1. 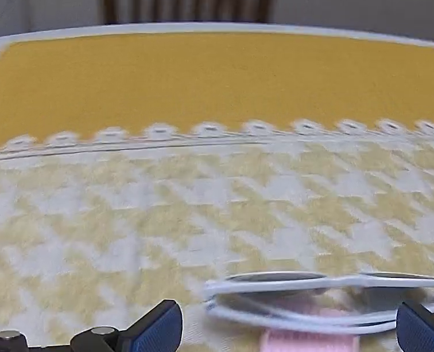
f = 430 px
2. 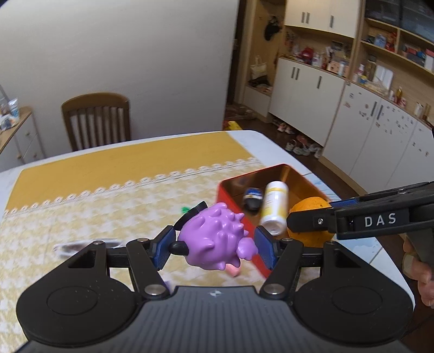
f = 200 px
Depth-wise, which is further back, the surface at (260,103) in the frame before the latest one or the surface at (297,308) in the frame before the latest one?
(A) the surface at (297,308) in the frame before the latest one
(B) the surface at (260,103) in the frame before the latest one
B

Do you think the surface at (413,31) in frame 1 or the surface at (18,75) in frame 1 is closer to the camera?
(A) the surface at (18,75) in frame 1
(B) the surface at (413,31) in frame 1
A

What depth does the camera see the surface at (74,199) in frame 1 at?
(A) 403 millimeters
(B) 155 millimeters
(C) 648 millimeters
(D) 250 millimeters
D

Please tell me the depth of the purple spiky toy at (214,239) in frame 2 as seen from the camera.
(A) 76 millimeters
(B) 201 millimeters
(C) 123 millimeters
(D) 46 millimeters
C

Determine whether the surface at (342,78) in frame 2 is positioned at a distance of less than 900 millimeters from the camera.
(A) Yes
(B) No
B

